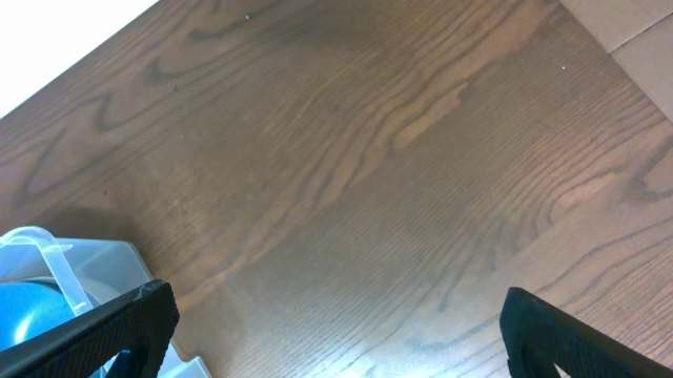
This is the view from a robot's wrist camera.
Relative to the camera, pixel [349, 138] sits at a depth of 16 inches.
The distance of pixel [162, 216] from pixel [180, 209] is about 1 inch.
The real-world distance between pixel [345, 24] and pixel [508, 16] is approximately 8 inches.
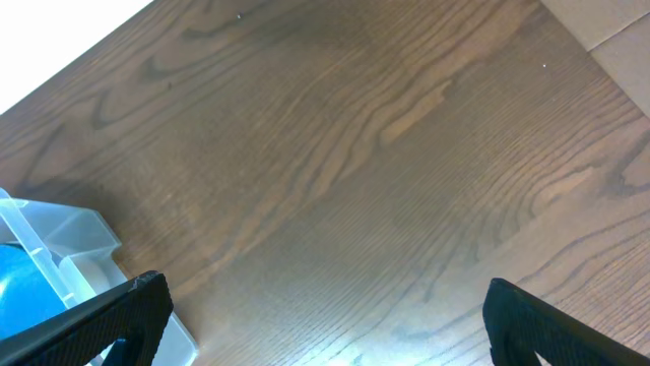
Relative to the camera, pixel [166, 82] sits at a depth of 17 inches.
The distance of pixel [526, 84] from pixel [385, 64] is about 7 inches.
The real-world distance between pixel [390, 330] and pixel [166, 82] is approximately 17 inches.
